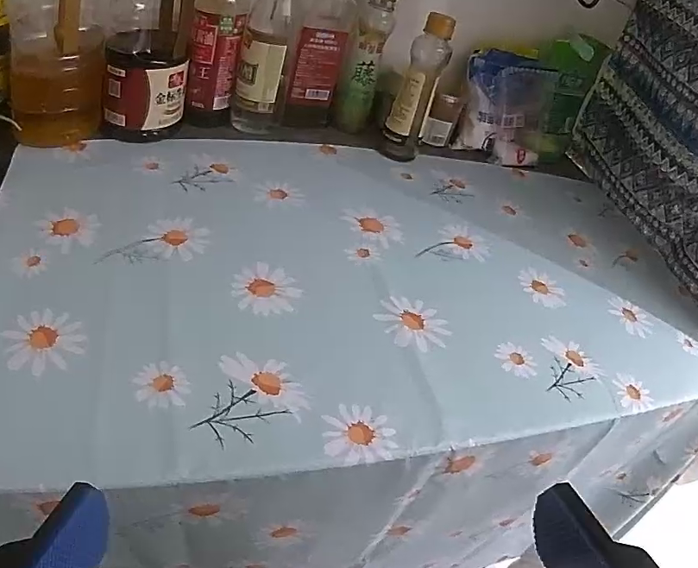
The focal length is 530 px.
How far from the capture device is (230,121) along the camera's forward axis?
2.120 feet

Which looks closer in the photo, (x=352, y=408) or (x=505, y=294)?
(x=352, y=408)

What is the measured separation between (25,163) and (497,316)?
521 millimetres

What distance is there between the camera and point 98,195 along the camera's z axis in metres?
0.484

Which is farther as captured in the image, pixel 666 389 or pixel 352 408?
pixel 666 389

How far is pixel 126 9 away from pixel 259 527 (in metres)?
0.536

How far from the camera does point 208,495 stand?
0.325 meters

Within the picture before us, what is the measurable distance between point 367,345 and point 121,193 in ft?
0.945

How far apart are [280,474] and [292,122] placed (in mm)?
485

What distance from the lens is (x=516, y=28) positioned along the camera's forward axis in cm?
71.1

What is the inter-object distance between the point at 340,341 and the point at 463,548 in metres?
0.394

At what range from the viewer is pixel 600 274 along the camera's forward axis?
2.060 feet

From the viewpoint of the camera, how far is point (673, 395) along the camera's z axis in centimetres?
49.5

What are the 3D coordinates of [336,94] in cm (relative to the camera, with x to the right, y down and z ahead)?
(-1.4, -25.4, 68.2)

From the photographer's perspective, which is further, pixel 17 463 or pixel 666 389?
pixel 666 389

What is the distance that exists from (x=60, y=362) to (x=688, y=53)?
85.5 cm

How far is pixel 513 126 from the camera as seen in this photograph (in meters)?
0.756

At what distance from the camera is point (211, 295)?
1.392ft

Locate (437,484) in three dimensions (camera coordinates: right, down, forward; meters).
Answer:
(0.075, 0.166, 0.419)

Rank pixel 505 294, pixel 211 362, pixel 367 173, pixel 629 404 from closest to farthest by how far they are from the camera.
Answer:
1. pixel 211 362
2. pixel 629 404
3. pixel 505 294
4. pixel 367 173

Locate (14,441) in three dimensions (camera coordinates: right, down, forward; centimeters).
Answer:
(-21.6, 9.7, 28.4)

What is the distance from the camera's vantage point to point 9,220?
0.426m

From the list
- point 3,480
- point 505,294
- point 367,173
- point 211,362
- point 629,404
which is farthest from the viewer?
point 367,173
